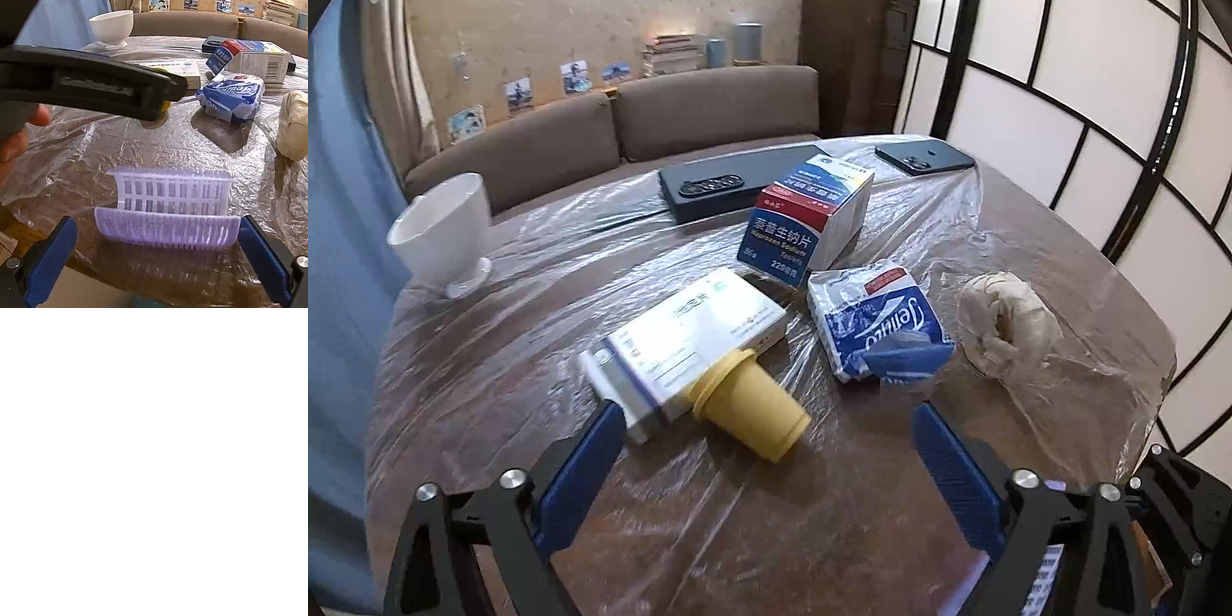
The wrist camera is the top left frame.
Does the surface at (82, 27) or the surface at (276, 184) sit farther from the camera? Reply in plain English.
That would be the surface at (82, 27).
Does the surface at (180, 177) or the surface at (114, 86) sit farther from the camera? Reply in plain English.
That would be the surface at (180, 177).
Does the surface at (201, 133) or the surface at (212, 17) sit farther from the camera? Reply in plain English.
That would be the surface at (212, 17).
